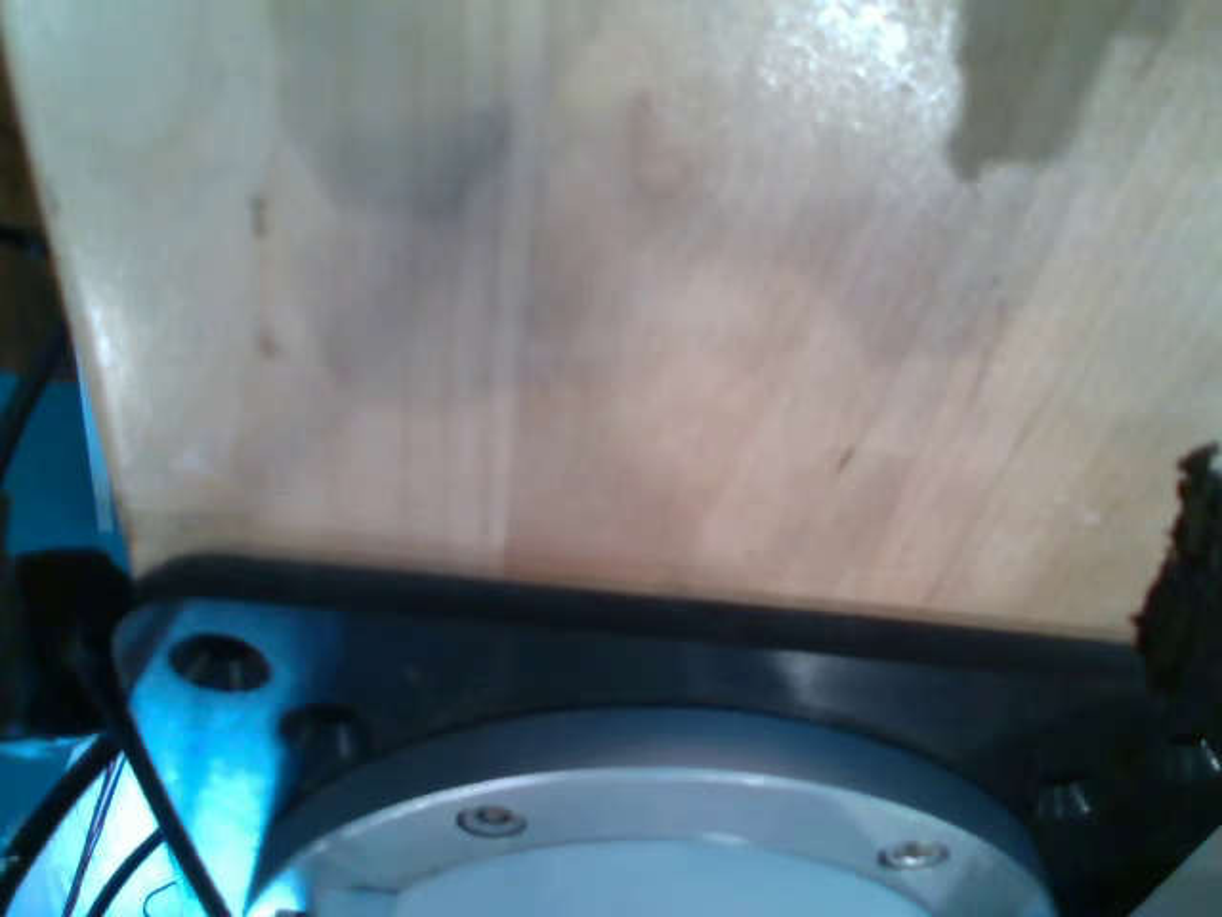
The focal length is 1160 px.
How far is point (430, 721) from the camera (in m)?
0.144
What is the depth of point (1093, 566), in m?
0.131
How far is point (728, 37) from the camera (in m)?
0.090
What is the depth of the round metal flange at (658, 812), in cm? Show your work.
Physical size ≈ 9.1 cm
Edge pixels: (296, 812), (1007, 812)
Size in pixels = 1007 - 296 = 711 px
Depth = focal length × physical size / size in pixels = 1160 × 9.1 / 711 = 14.8 cm
